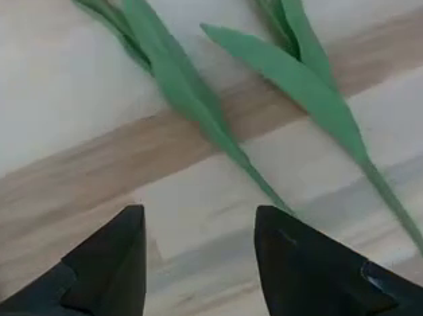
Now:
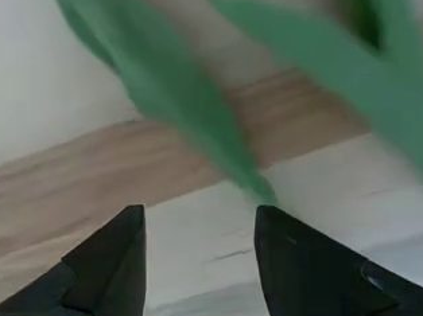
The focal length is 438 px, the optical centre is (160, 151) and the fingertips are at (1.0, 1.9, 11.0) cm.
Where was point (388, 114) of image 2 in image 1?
[313, 101]
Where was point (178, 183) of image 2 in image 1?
[184, 159]
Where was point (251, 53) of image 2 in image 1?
[226, 69]
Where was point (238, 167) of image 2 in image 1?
[226, 140]
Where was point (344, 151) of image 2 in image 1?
[292, 129]
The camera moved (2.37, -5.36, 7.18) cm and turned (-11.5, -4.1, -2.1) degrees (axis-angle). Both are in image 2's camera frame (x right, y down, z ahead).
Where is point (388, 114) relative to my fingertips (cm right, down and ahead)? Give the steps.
Match in image 1: (313, 101)
Lens distortion: small
With the camera's turn undone = (313, 101) rotated by (11.5, 4.1, 2.1) degrees = (361, 12)
Parallax in y = 12 - 114 = -102 px
Pixels from centre = 12 - 151 = -139 px
Depth = (focal length * move down - pixels from centre * move ahead) / parallax = (438 * (-5.36) - (-139) * 7.18) / (-102) = (-2347.68 - (-998.02)) / (-102) = -1349.66 / (-102) = 13.2 cm
Right of the camera = (x - centre x) * depth / focal length = (388 - 160) * 13.2 / 438 = 6.9 cm
Down from the camera = (y - centre y) * depth / focal length = (114 - 151) * 13.2 / 438 = -1.1 cm
Offset = (right, down, depth) - fingertips = (6.9, -1.1, 13.2) - (1.0, 1.9, 11.0) = (5.9, -3.0, 2.2) cm
Would the fingertips close on that exact spot? no
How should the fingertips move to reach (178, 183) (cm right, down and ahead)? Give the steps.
Match in image 1: (184, 159)
Lens distortion: small
With the camera's turn undone = (184, 159) rotated by (11.5, 4.1, 2.1) degrees = (218, 71)
Parallax in y = 71 - 183 = -112 px
Pixels from centre = 71 - 151 = -80 px
Depth = (focal length * move down - pixels from centre * move ahead) / parallax = (438 * (-5.36) - (-80) * 7.18) / (-112) = (-2347.68 - (-574.4)) / (-112) = -1773.28 / (-112) = 15.8 cm
Right of the camera = (x - centre x) * depth / focal length = (178 - 160) * 15.8 / 438 = 0.6 cm
Down from the camera = (y - centre y) * depth / focal length = (183 - 151) * 15.8 / 438 = 1.2 cm
Offset = (right, down, depth) - fingertips = (0.6, 1.2, 15.8) - (1.0, 1.9, 11.0) = (-0.4, -0.7, 4.8) cm
Would the fingertips close on that exact spot? no
